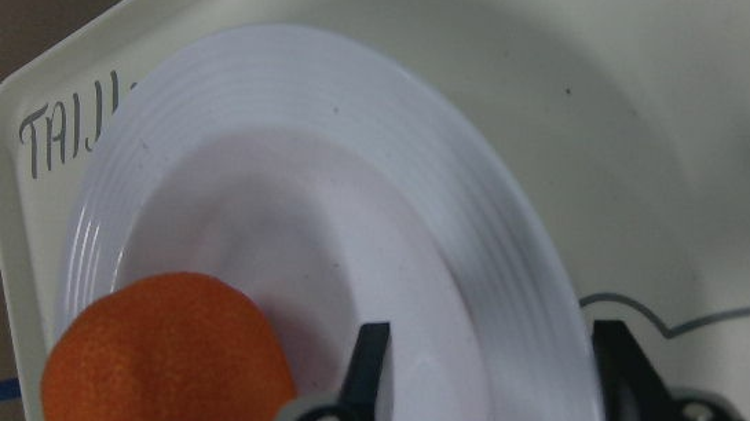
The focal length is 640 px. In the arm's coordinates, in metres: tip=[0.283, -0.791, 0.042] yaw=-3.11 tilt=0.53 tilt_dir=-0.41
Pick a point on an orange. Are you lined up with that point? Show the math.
Orange: at (175, 352)
Going straight down, the gripper lands at: (506, 347)
Gap right in the picture ≈ -0.088 m
Gap up in the picture ≈ -0.002 m
Picture right, in the arm's axes = (cos(yaw), sin(yaw)) = (cos(-3.11), sin(-3.11)) = (-1.000, -0.032)
Picture up, in the arm's axes = (-sin(yaw), cos(yaw)) = (0.032, -1.000)
Move = gap right × picture right + gap up × picture up = -0.088 × (-1.000, -0.032) + (-0.002) × (0.032, -1.000) = (0.088, 0.005) m
Target = tip + move = (0.283, -0.791) + (0.088, 0.005) = (0.371, -0.786) m
Length of the move = √(0.088² + 0.005²) = 0.088 m
Lined up (within 0.02 m)? 0.088 ≥ 0.02, so no
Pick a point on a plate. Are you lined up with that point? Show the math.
Plate: at (282, 164)
Going straight down, the gripper lands at: (506, 347)
Gap right in the picture ≈ -0.079 m
Gap up in the picture ≈ 0.053 m
Picture right, in the arm's axes = (cos(yaw), sin(yaw)) = (cos(-3.11), sin(-3.11)) = (-1.000, -0.032)
Picture up, in the arm's axes = (-sin(yaw), cos(yaw)) = (0.032, -1.000)
Move = gap right × picture right + gap up × picture up = -0.079 × (-1.000, -0.032) + 0.053 × (0.032, -1.000) = (0.081, -0.050) m
Target = tip + move = (0.283, -0.791) + (0.081, -0.050) = (0.364, -0.841) m
Length of the move = √(0.081² + (-0.050)²) = 0.095 m
Lined up (within 0.02 m)? 0.095 ≥ 0.02, so no
